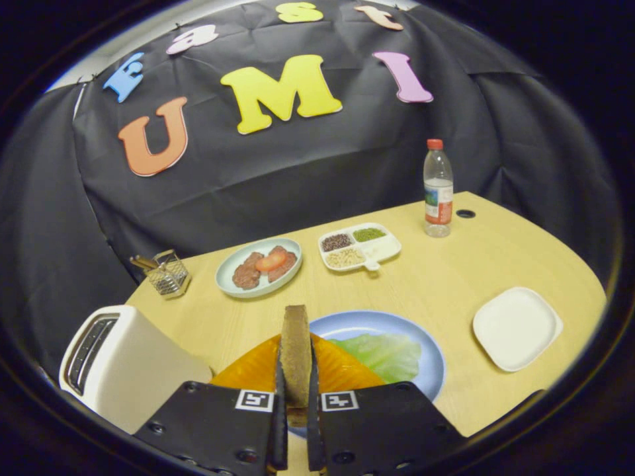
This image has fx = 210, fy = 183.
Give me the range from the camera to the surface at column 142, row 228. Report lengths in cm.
about 63.0 cm
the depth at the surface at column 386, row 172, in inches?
about 27.5 in
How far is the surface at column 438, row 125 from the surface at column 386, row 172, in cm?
about 34.6 cm
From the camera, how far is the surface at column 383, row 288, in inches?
about 13.0 in
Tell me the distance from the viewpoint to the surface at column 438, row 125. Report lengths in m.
about 0.616 m
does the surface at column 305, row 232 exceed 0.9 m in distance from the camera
no
